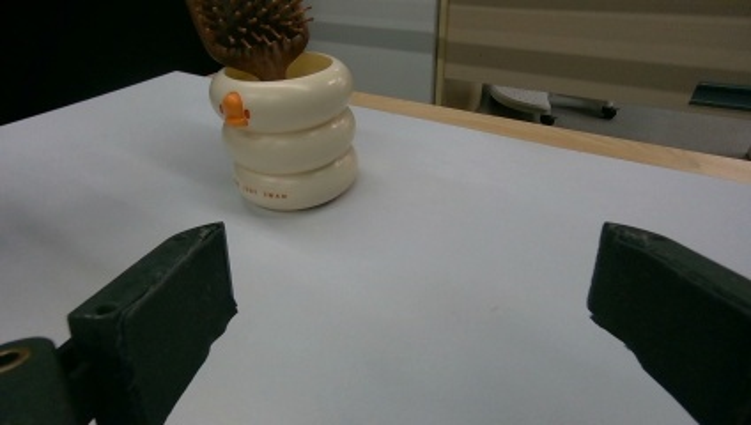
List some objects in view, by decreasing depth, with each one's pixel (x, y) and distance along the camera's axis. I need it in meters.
brown wooden hairbrush: [261, 39]; 0.268 m
cream ceramic cup: [287, 140]; 0.263 m

